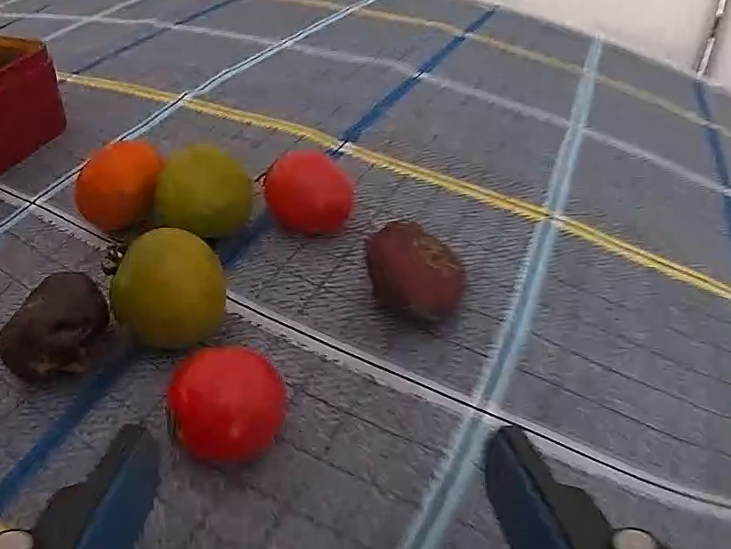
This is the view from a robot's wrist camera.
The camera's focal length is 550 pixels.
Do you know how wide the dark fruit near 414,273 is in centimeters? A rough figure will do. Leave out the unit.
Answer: 4
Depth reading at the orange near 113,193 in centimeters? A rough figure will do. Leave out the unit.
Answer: 19
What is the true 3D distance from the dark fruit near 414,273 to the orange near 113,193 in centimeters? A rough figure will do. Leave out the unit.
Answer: 11
